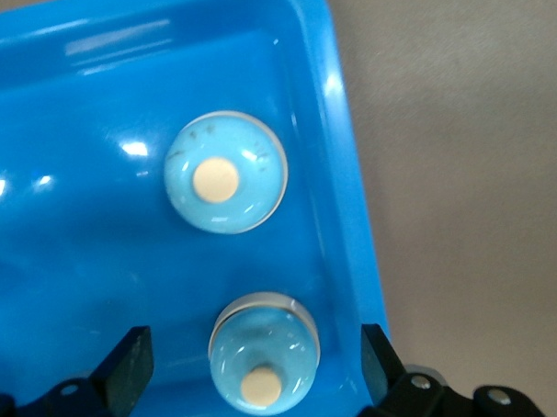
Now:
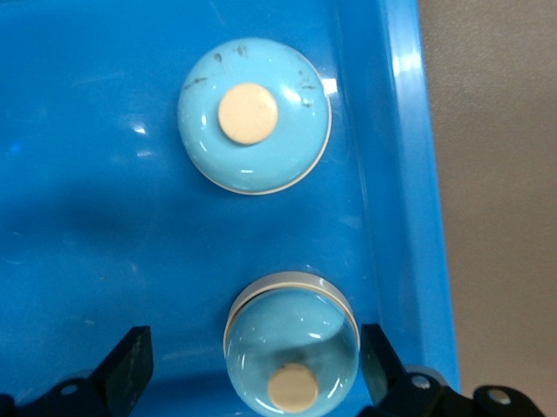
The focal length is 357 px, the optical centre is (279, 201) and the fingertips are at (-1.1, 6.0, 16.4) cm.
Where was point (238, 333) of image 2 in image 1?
[220, 344]
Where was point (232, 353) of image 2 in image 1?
[215, 359]
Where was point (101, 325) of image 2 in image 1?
[106, 335]
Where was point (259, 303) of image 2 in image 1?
[237, 319]
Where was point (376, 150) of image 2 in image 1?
[323, 195]
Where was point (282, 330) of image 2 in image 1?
[254, 340]
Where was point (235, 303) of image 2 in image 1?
[218, 319]
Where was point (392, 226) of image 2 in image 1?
[337, 255]
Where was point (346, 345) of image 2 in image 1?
[305, 352]
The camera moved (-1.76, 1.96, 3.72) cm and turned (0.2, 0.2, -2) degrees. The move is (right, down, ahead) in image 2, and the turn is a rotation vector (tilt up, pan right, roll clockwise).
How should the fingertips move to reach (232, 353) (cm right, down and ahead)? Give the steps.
In image 1: (215, 359)
Lens distortion: small
Corrected for the turn = (215, 359) rotated by (-0.2, -0.2, 2) degrees = (208, 358)
Shift in x = 208 - 232 = -24 px
Pixels from centre = 208 - 279 = -71 px
Depth = (focal length * move right - pixels from centre * move ahead) / shift = (357 * (-1.76) - (-71) * 3.72) / (-24) = (-628.32 - (-264.12)) / (-24) = -364.2 / (-24) = 15.2 cm
Right of the camera = (x - centre x) * depth / focal length = (232 - 279) * 15.2 / 357 = -2.0 cm
Down from the camera = (y - centre y) * depth / focal length = (353 - 201) * 15.2 / 357 = 6.5 cm
Offset = (right, down, depth) - fingertips = (-2.0, 6.5, 15.2) - (-1.1, 6.0, 16.4) = (-0.9, 0.5, -1.2) cm
Between the fingers? yes
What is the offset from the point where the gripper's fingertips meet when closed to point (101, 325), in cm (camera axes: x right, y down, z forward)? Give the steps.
In image 1: (106, 335)
Lens distortion: small
Corrected for the turn = (106, 335) rotated by (-0.2, -0.2, 2) degrees = (100, 330)
Shift in y = 330 - 325 = 5 px, too small to triangulate
Depth by eye: about 18.0 cm
Right of the camera = (x - centre x) * depth / focal length = (101 - 279) * 18.0 / 357 = -9.0 cm
Down from the camera = (y - centre y) * depth / focal length = (325 - 201) * 18.0 / 357 = 6.3 cm
Offset = (right, down, depth) - fingertips = (-9.0, 6.3, 18.0) - (-1.1, 6.0, 16.4) = (-7.9, 0.3, 1.6) cm
Between the fingers? no
